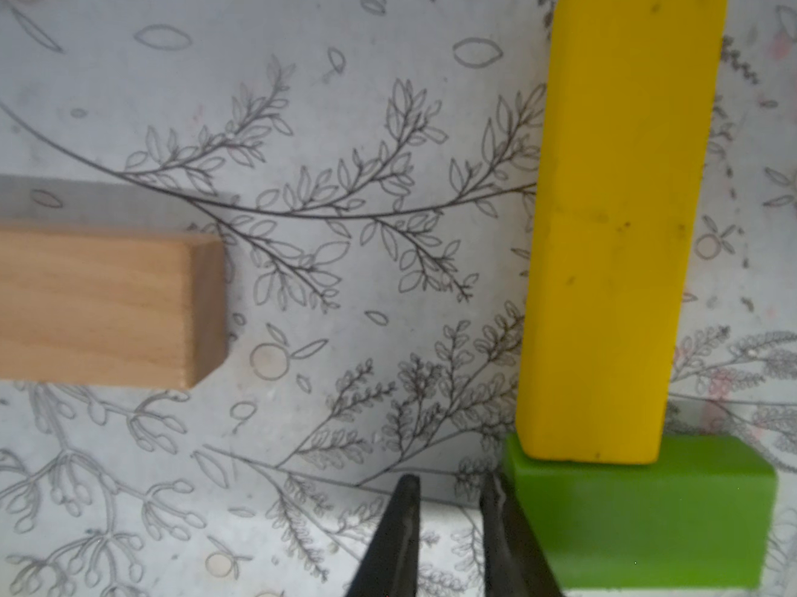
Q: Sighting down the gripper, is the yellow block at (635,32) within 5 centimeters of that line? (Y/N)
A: N
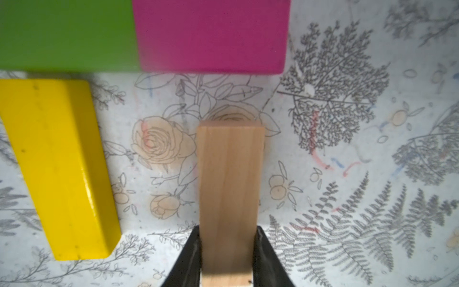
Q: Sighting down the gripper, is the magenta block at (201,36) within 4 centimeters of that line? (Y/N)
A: N
